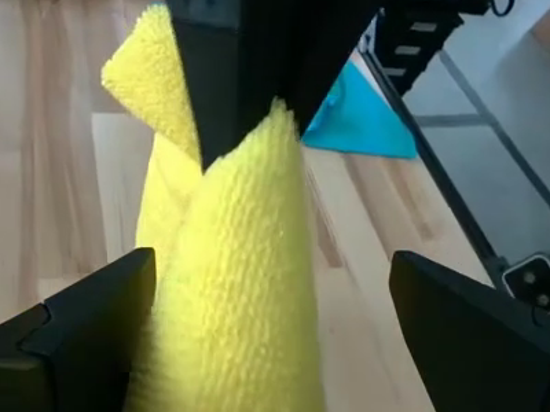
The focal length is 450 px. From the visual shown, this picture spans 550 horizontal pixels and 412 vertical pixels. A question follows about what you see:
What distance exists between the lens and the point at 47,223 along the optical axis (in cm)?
29.5

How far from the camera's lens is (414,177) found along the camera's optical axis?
17.56 inches

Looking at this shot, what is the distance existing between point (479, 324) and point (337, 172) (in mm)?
343

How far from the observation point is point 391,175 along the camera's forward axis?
43.7 centimetres

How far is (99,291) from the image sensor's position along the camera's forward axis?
7.7 centimetres

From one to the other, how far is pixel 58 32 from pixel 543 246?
1.99 meters

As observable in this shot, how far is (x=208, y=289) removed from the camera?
0.08 meters

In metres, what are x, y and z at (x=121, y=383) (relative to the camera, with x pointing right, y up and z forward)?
(-0.029, -0.034, 0.082)

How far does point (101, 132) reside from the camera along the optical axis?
13.84 inches

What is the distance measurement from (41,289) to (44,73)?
19.8 centimetres

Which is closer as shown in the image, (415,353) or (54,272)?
(415,353)

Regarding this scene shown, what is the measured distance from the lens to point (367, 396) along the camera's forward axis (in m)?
0.31

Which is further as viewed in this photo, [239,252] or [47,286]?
[47,286]

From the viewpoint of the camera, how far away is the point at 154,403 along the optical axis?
81mm

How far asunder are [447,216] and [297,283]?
37.7 centimetres

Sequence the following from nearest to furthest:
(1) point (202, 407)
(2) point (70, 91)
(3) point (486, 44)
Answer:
(1) point (202, 407), (2) point (70, 91), (3) point (486, 44)

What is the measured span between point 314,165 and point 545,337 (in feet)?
1.14

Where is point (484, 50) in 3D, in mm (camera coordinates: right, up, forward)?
(1239, 929, 2703)

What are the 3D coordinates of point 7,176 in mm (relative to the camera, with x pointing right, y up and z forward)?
(-191, 21, 303)

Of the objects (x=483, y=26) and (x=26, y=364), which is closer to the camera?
(x=26, y=364)

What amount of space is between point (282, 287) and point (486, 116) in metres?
2.49

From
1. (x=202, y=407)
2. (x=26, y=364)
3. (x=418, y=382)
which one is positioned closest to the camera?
(x=26, y=364)

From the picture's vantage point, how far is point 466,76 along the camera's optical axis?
2.46 meters
